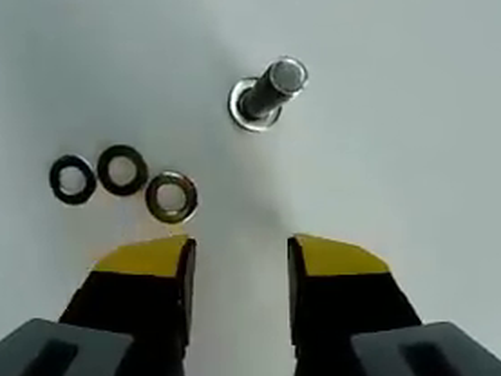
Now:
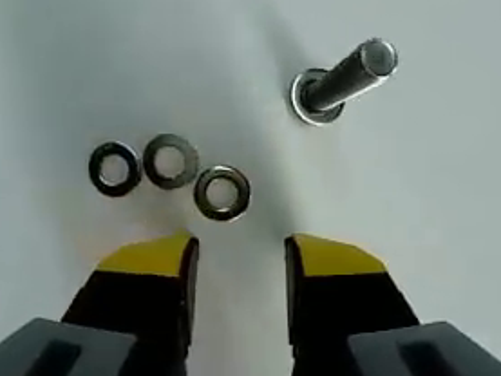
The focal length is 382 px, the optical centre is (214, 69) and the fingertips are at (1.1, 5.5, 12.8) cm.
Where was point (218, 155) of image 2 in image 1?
[166, 162]
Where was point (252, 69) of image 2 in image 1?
[194, 81]
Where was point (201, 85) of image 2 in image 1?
[147, 99]
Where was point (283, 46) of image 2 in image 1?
[224, 57]
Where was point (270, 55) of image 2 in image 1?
[212, 66]
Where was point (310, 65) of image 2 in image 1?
[247, 74]
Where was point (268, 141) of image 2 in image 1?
[212, 148]
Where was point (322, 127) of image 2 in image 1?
[263, 132]
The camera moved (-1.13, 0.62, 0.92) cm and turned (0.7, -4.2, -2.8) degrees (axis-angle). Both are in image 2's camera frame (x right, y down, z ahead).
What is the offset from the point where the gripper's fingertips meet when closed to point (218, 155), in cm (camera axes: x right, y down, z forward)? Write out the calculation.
Match in image 1: (166, 162)
Lens distortion: too large to triangulate
Depth ~ 13.3 cm
Right of the camera = (x - centre x) * depth / focal length = (218 - 214) * 13.3 / 382 = 0.1 cm
Down from the camera = (y - centre y) * depth / focal length = (155 - 69) * 13.3 / 382 = 3.0 cm
From the fingertips = (right, down, depth) - fingertips = (0.1, 3.0, 13.3) - (1.1, 5.5, 12.8) = (-1.0, -2.5, 0.5) cm
Between the fingers? no
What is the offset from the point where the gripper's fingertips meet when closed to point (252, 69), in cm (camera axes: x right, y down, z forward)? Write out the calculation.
Match in image 1: (194, 81)
Lens distortion: small
Corrected for the turn = (194, 81) rotated by (-0.7, 4.2, 2.8) degrees = (221, 85)
Disparity in x = 221 - 252 = -31 px
Pixels from centre = 221 - 214 = 7 px
Depth = (focal length * move right - pixels from centre * move ahead) / disparity = (382 * (-1.13) - 7 * 0.92) / (-31) = (-431.66 - 6.44) / (-31) = -438.1 / (-31) = 14.1 cm
Right of the camera = (x - centre x) * depth / focal length = (252 - 214) * 14.1 / 382 = 1.4 cm
Down from the camera = (y - centre y) * depth / focal length = (69 - 69) * 14.1 / 382 = 0.0 cm
From the fingertips = (right, down, depth) - fingertips = (1.4, 0.0, 14.1) - (1.1, 5.5, 12.8) = (0.3, -5.5, 1.3) cm
Between the fingers? no
